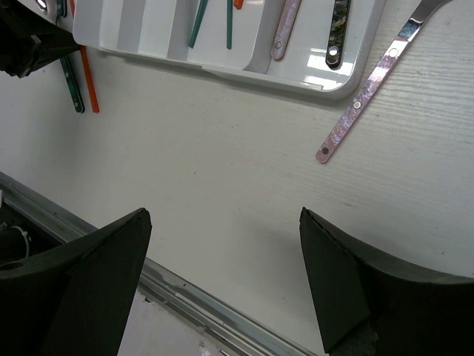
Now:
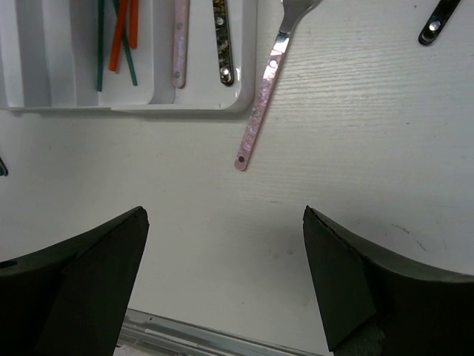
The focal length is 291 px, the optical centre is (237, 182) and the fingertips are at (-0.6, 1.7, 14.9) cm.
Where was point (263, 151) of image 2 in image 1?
[351, 148]
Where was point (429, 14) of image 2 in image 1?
out of view
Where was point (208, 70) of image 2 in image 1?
[313, 47]
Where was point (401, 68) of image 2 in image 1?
out of view
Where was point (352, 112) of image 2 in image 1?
[472, 127]
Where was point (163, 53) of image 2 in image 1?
[270, 19]
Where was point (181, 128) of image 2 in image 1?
[266, 103]
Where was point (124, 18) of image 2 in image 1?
out of view
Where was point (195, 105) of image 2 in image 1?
[290, 82]
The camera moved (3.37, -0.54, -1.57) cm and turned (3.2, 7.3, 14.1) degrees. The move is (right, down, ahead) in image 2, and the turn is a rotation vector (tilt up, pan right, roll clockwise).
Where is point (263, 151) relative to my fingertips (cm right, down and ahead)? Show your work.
In image 1: (351, 148)
Lens distortion: small
Corrected for the turn = (351, 148) rotated by (-3.2, -7.3, -14.1) degrees = (301, 144)
Disparity in x = 301 - 263 = 38 px
Pixels from centre = 301 - 237 = 64 px
Depth = (focal length × move right - pixels from centre × move ahead) / disparity = (291 × 3.37 - 64 × (-1.57)) / 38 = (980.67 - (-100.48)) / 38 = 1081.15 / 38 = 28.5 cm
Right of the camera = (x - centre x) × depth / focal length = (263 - 237) × 28.5 / 291 = 2.5 cm
Down from the camera = (y - centre y) × depth / focal length = (151 - 182) × 28.5 / 291 = -3.0 cm
Offset = (right, down, depth) - fingertips = (2.5, -3.0, 28.5) - (-0.6, 1.7, 14.9) = (3.1, -4.7, 13.6) cm
Would the fingertips close on that exact spot? no
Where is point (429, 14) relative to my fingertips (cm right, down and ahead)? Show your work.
In image 1: out of view, so can't triangulate
Depth by eye ≈ 22.3 cm
Right of the camera ≈ 15.0 cm
Down from the camera ≈ -13.0 cm
Offset = (right, down, depth) - fingertips = (15.0, -13.0, 22.3) - (-0.6, 1.7, 14.9) = (15.6, -14.7, 7.4) cm
Would the fingertips close on that exact spot? no
